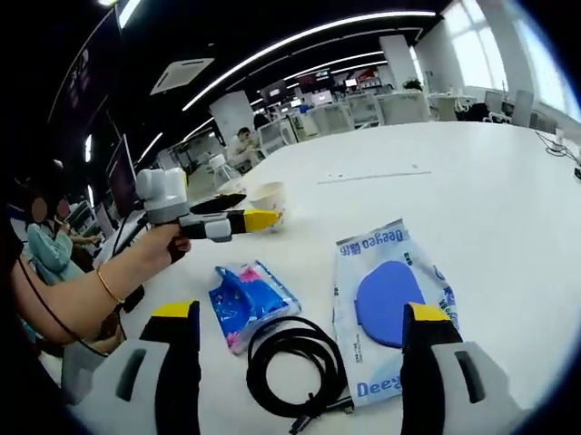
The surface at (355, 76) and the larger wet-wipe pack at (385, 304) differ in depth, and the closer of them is the larger wet-wipe pack at (385, 304).
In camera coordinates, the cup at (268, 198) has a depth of 0.33 m.
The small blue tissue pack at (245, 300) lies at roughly 0.23 m from the camera.
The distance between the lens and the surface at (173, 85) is 2.29 m.
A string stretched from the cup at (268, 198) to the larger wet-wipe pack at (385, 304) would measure 0.25 m.
